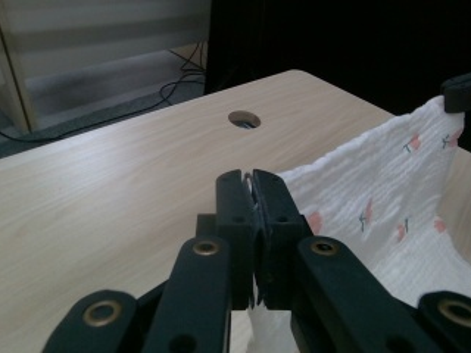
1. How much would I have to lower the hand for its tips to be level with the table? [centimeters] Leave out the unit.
16.6
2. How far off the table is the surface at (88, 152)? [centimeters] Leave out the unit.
0.0
